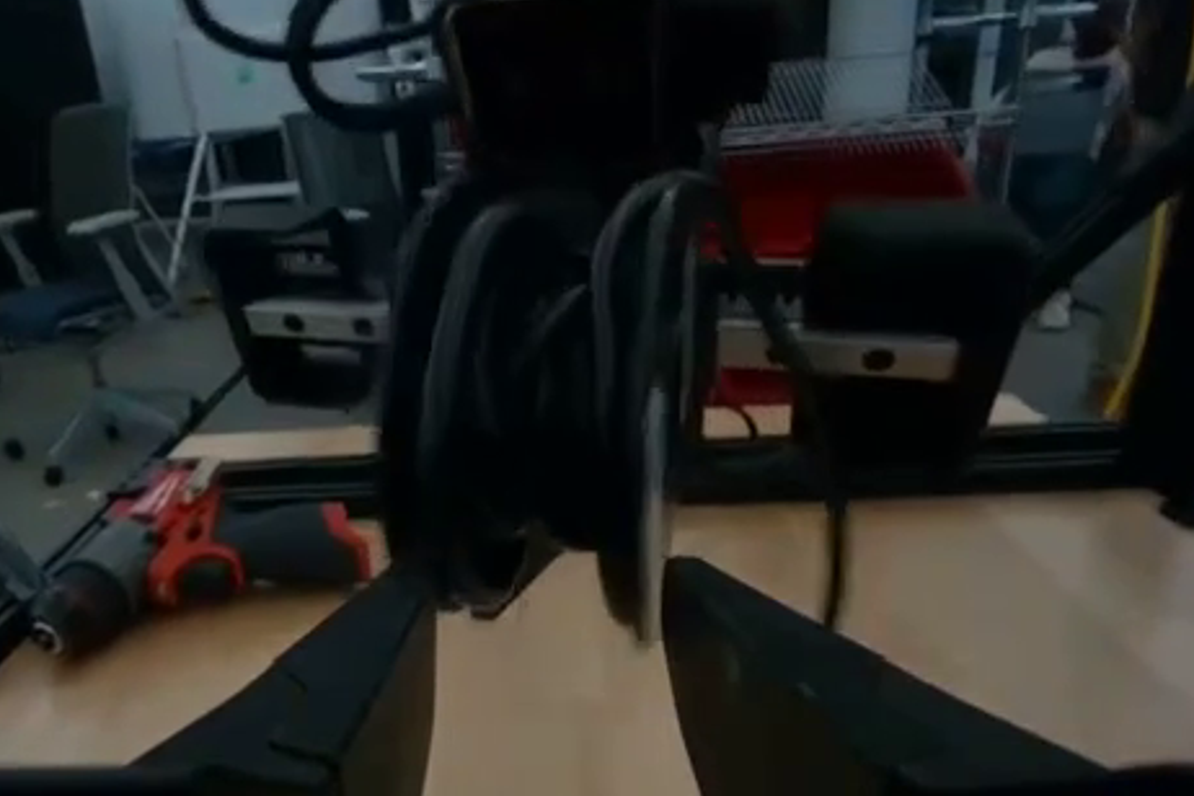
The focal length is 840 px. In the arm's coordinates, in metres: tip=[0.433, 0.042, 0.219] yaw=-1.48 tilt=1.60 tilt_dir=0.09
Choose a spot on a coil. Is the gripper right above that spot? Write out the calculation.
Coil: at (538, 368)
Where the gripper would land: below the image
Gap right in the image ≈ 0.001 m
Gap up in the image ≈ 0.024 m
Image right, in the arm's axes = (cos(yaw), sin(yaw)) = (cos(-1.48), sin(-1.48)) = (0.091, -0.996)
Image up, in the arm's axes = (-sin(yaw), cos(yaw)) = (0.996, 0.091)
Move = gap right * image right + gap up * image up = 0.001 * (0.091, -0.996) + 0.024 * (0.996, 0.091) = (0.024, 0.001) m
Target = tip + move = (0.433, 0.042) + (0.024, 0.001) = (0.457, 0.043) m
Distance to move = sqrt(0.024^2 + 0.001^2) = 0.024 m
Lined up (within 0.02 m)? 0.024 >= 0.02, so no
